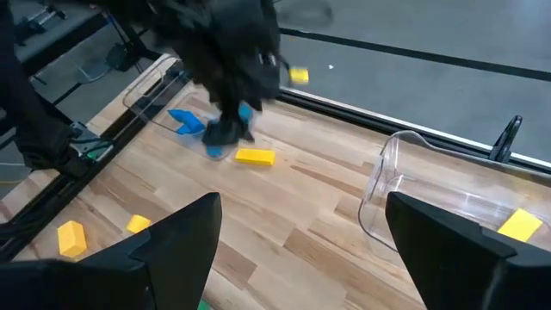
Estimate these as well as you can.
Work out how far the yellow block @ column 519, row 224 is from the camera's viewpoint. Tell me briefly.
The camera is separated from the yellow block @ column 519, row 224 by 14.9 in.
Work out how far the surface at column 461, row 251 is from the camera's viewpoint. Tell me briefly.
The camera is separated from the surface at column 461, row 251 by 2.7 in.
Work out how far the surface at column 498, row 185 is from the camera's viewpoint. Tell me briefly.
The camera is separated from the surface at column 498, row 185 by 16.9 in.
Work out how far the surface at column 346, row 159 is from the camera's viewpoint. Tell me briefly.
The camera is separated from the surface at column 346, row 159 by 20.4 in.
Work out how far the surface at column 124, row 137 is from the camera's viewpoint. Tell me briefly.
The camera is separated from the surface at column 124, row 137 by 26.8 in.
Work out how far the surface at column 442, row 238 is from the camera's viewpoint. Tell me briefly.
The camera is separated from the surface at column 442, row 238 by 3.0 in.
